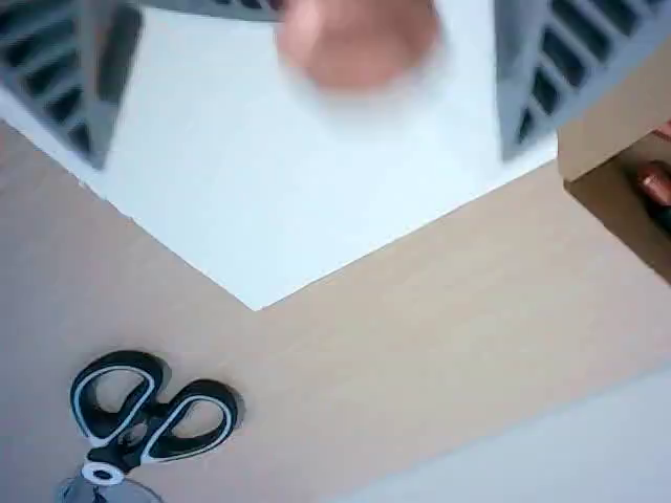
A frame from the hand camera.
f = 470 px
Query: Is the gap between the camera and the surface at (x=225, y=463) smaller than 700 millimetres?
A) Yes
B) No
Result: A
